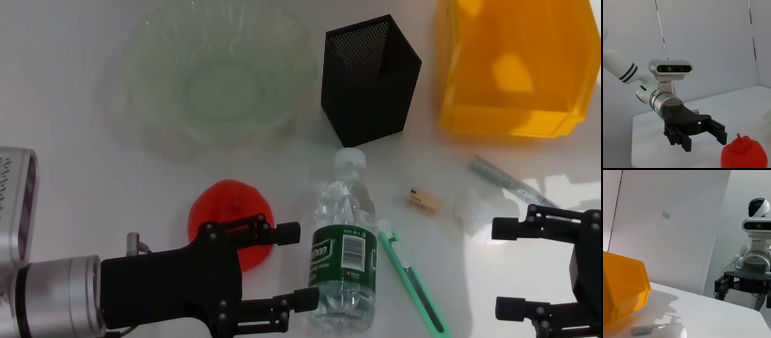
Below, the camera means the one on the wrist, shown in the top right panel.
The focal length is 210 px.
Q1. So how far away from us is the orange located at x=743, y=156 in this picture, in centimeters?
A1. roughly 38.5 cm

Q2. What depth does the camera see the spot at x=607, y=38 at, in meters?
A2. roughly 0.829 m

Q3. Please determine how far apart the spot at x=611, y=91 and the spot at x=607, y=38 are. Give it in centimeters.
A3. roughly 20.7 cm

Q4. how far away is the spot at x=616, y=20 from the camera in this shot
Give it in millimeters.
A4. roughly 825 mm

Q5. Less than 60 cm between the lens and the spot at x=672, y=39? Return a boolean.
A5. false

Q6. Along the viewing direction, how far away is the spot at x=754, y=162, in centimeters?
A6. roughly 38.3 cm

